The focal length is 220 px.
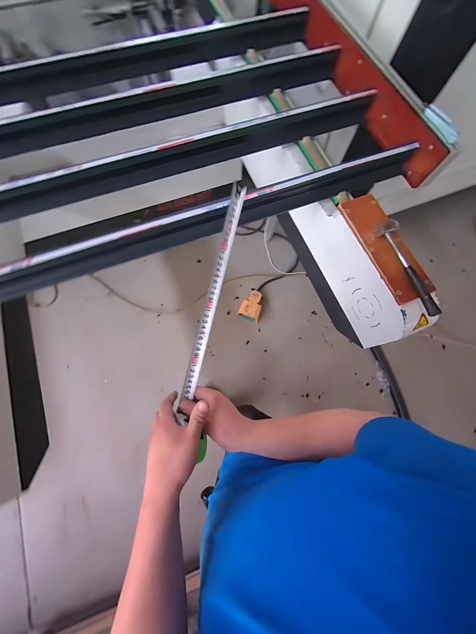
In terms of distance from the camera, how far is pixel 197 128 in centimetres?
117.6

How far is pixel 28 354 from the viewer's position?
0.806 m

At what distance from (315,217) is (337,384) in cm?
112.5

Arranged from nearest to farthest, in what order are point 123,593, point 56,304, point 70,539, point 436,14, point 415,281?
point 123,593 < point 415,281 < point 436,14 < point 70,539 < point 56,304

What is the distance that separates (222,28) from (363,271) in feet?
4.012

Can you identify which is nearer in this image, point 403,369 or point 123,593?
point 123,593

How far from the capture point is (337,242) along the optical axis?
694mm

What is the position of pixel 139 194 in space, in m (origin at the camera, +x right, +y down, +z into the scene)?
(-0.629, -0.783, 1.433)

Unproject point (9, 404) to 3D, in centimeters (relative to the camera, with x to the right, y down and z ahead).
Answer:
(-68.2, 26.3, 67.1)

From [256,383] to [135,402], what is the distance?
2.509ft

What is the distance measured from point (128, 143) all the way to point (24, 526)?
2.075 meters

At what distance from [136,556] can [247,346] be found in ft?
4.059

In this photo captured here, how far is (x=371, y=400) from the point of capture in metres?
1.437

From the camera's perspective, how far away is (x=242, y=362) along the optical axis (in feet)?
4.876

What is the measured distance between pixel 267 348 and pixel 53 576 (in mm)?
1629

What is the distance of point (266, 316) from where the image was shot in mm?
1548

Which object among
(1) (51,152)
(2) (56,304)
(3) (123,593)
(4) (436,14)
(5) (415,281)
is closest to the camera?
(3) (123,593)

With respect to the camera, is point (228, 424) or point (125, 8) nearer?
point (228, 424)

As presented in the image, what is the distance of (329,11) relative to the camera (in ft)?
2.561

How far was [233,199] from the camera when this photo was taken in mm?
364

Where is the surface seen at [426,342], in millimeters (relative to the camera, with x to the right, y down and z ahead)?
(1304, 175, 1551)

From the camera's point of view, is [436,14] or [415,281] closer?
[415,281]

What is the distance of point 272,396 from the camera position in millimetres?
1439
